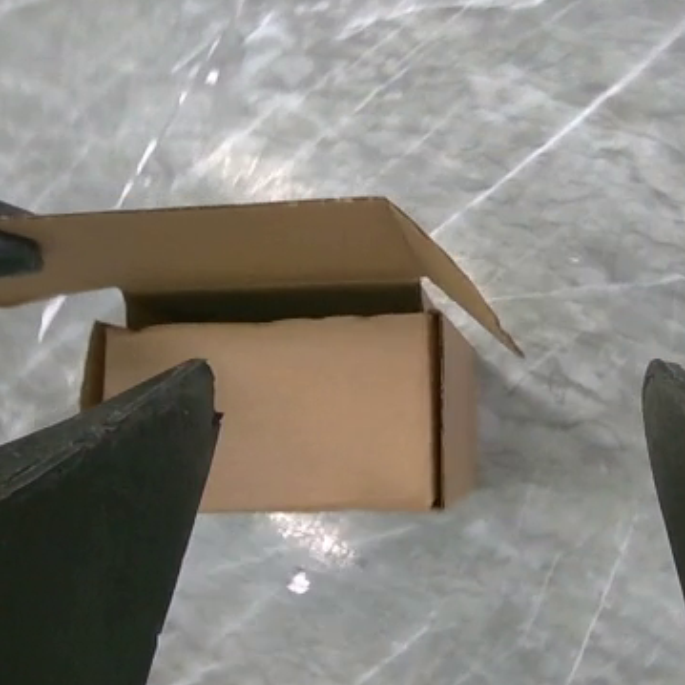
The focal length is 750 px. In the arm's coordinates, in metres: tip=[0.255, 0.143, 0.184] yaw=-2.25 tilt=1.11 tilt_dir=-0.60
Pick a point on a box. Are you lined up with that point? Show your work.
Box: at (344, 374)
Going straight down, the gripper lands at: (513, 420)
Error right in the image ≈ -0.040 m
Error up in the image ≈ 0.009 m
Image right, in the arm's axes = (cos(yaw), sin(yaw)) = (cos(-2.25), sin(-2.25)) = (-0.628, -0.778)
Image up, in the arm's axes = (-sin(yaw), cos(yaw)) = (0.778, -0.628)
Move = error right × image right + error up × image up = -0.040 × (-0.628, -0.778) + 0.009 × (0.778, -0.628) = (0.032, 0.025) m
Target = tip + move = (0.255, 0.143) + (0.032, 0.025) = (0.287, 0.168) m
Length of the move = √(0.032² + 0.025²) = 0.041 m
Lined up (within 0.02 m)? 0.041 ≥ 0.02, so no
